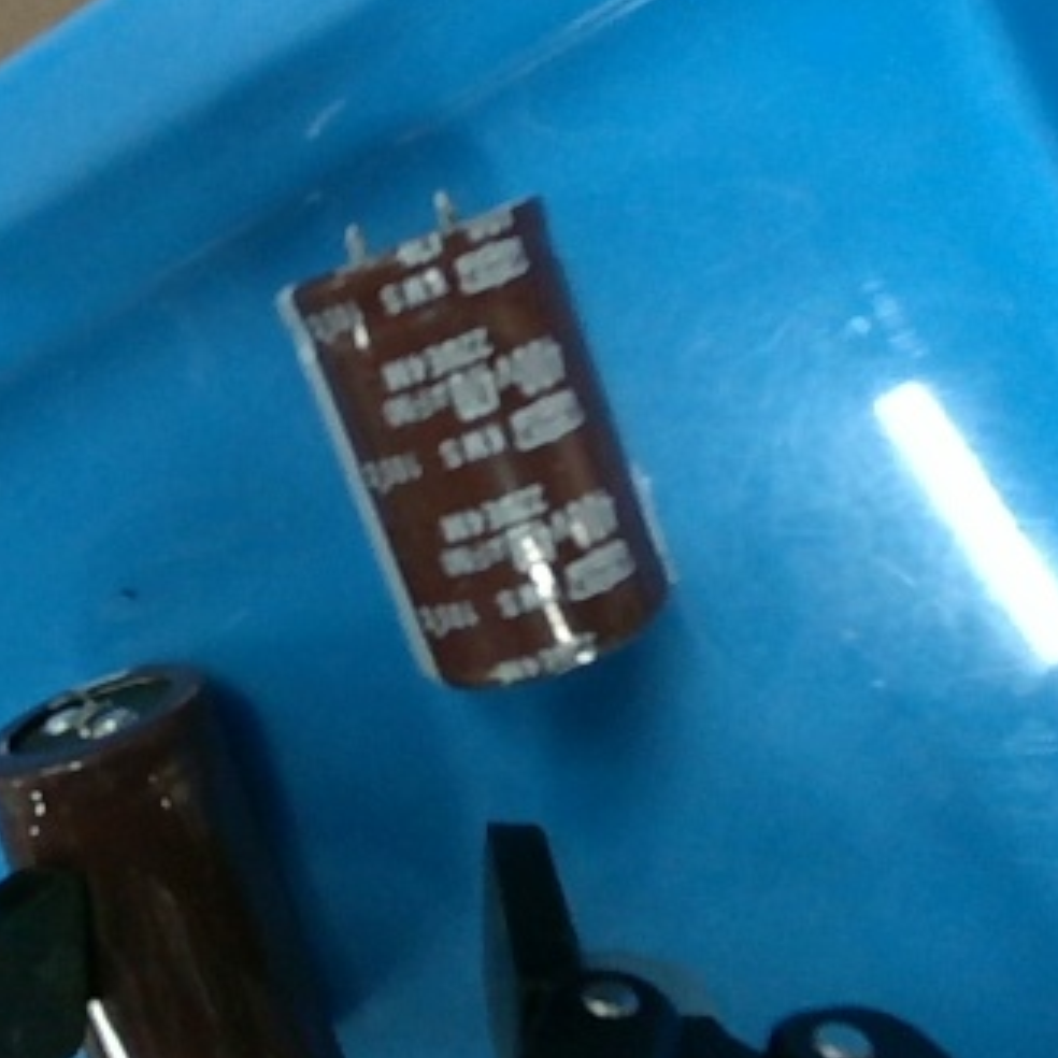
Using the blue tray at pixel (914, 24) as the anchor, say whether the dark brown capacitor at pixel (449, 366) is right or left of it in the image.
left
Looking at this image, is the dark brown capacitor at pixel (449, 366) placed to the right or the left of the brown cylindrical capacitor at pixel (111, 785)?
right
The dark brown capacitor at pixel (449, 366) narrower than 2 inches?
yes
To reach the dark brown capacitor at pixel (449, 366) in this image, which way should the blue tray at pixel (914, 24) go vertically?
down
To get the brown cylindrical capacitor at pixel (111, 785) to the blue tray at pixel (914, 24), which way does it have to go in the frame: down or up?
up
